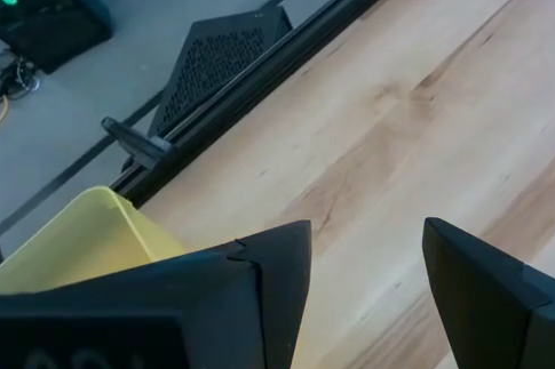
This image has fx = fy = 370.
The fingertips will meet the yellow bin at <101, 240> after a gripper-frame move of 16.9 centimetres to the left, 7.5 centimetres down and 12.5 centimetres forward.
